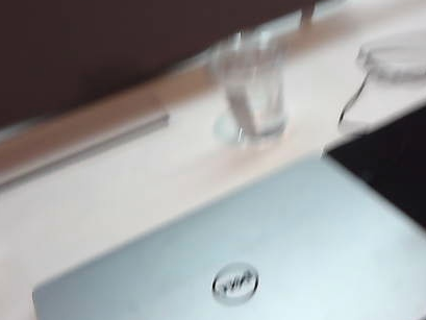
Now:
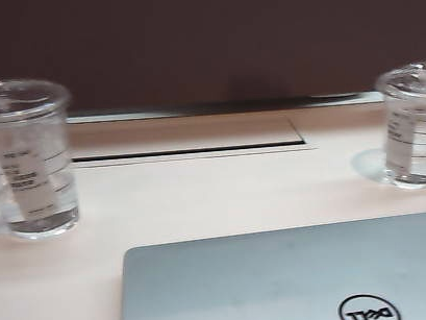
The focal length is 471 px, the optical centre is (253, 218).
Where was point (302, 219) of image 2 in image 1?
[178, 204]
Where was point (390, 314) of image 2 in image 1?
[250, 277]
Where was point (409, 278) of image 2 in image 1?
[263, 240]
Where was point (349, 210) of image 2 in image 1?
[216, 182]
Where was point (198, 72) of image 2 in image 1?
[49, 76]
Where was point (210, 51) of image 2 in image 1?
[53, 54]
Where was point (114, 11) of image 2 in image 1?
out of view
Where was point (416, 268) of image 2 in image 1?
[267, 229]
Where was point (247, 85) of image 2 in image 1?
[101, 74]
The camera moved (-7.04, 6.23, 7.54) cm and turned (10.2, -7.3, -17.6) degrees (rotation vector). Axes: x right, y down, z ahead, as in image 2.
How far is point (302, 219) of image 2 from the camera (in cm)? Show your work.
In image 1: (178, 204)
Lens distortion: small
With the camera's turn undone = (178, 204) rotated by (-10.2, 7.3, 17.6) degrees = (232, 274)
Shift in x = 232 - 302 = -70 px
Pixels from centre = 232 - 253 = -21 px
Depth = (focal length * move right - pixels from centre * move ahead) / shift = (471 * (-7.04) - (-21) * 7.54) / (-70) = (-3315.84 - (-158.34)) / (-70) = -3157.5 / (-70) = 45.1 cm
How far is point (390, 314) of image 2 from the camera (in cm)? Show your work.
In image 1: (250, 277)
Lens distortion: small
With the camera's turn undone = (250, 277) rotated by (-10.2, 7.3, 17.6) degrees = (279, 370)
Shift in x = 279 - 390 = -111 px
Pixels from centre = 279 - 253 = 26 px
Depth = (focal length * move right - pixels from centre * move ahead) / shift = (471 * (-7.04) - 26 * 7.54) / (-111) = (-3315.84 - 196.04) / (-111) = -3511.88 / (-111) = 31.6 cm
